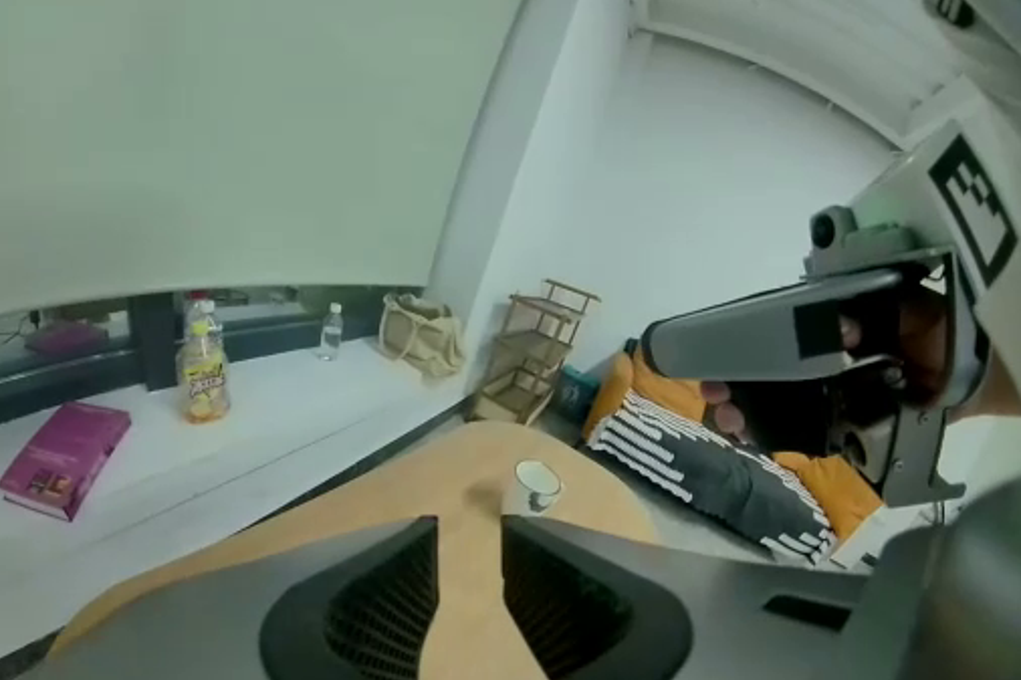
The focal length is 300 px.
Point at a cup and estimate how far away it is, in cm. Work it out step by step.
Location: (537, 487)
Opposite edges: (511, 483), (556, 502)
Size in pixels = √((556 − 511)² + (502 − 483)²) = 49 px
Physical size ≈ 7.4 cm
Depth = focal length × physical size ÷ size in pixels = 300 × 7.4 ÷ 49 = 45.3 cm
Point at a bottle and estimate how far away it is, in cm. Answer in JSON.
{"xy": [329, 340], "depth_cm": 85.6}
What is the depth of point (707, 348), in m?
0.122
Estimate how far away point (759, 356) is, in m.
0.104
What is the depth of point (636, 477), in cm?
144.2
